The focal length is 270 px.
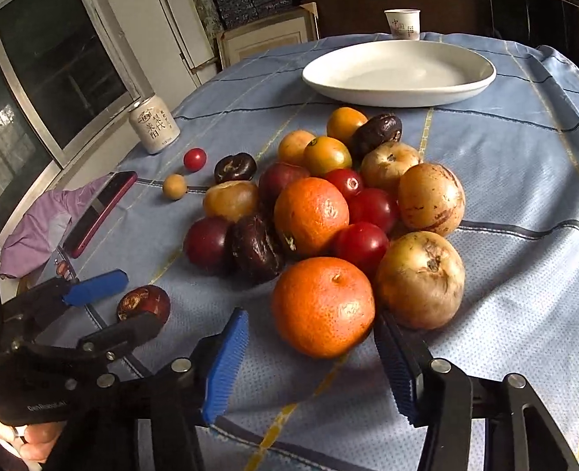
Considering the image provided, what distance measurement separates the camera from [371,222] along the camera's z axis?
14.9 centimetres

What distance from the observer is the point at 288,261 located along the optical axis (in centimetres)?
16.4

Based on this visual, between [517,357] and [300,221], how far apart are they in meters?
0.14

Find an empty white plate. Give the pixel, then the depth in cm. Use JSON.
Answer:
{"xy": [399, 74], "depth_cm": 31.1}

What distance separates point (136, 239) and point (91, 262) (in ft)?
0.28

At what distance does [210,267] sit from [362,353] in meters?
0.10

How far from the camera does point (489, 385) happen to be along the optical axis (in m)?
0.06

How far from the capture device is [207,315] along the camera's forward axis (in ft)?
0.53

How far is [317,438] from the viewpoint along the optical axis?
0.292 ft

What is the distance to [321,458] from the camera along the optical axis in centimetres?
8.5

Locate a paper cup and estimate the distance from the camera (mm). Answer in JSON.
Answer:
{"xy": [403, 24], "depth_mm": 375}

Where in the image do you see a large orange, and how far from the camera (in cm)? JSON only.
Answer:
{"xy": [324, 305], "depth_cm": 10.4}

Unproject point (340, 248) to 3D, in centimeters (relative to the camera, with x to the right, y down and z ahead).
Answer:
(2.7, 0.7, 14.0)

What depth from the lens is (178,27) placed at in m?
1.15

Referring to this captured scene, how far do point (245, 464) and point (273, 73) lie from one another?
23.06 inches

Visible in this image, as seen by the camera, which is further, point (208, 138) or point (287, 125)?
point (208, 138)

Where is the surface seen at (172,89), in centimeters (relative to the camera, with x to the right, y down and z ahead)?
(-68.4, -83.1, 129.1)

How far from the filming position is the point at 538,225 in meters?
0.12

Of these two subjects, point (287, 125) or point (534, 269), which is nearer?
point (534, 269)
